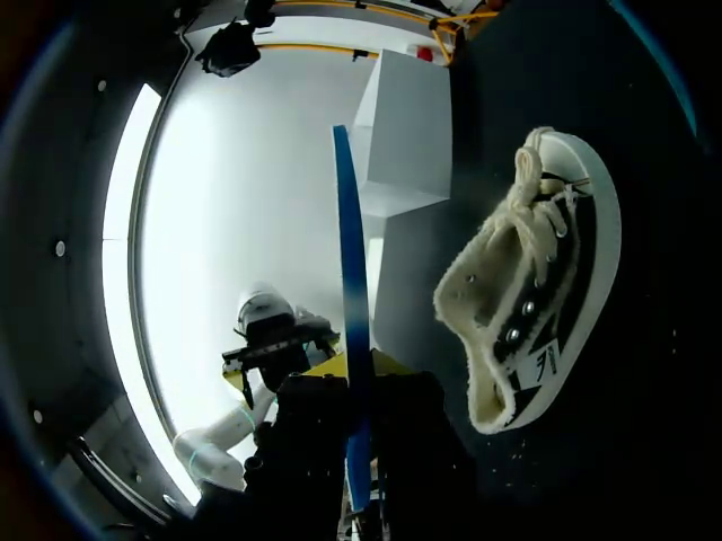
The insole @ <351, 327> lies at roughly 88 millimeters from the camera.
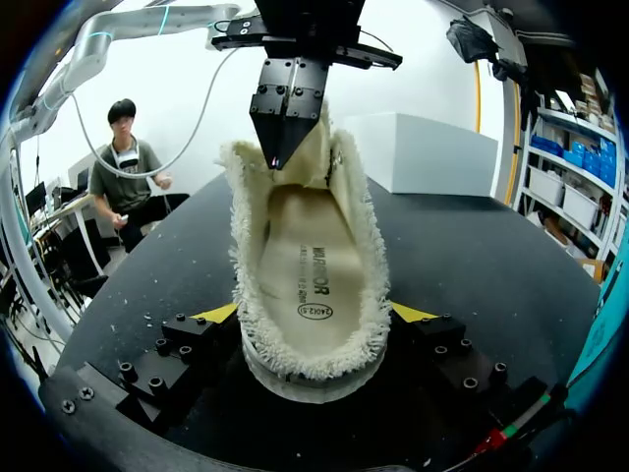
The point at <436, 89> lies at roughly 1207 millimeters from the camera.
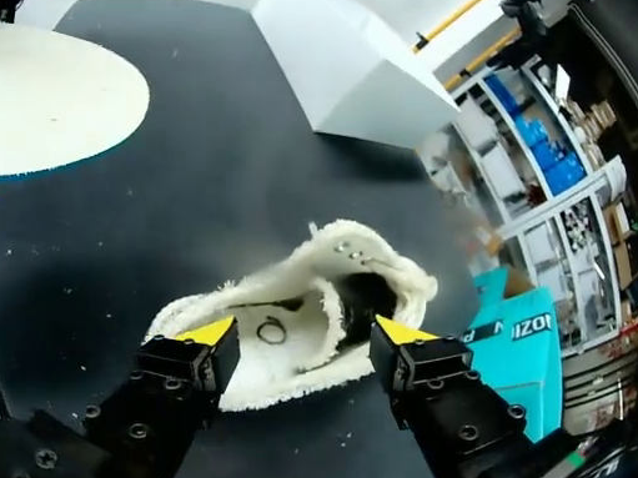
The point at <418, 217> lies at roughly 418 millimeters from the camera.
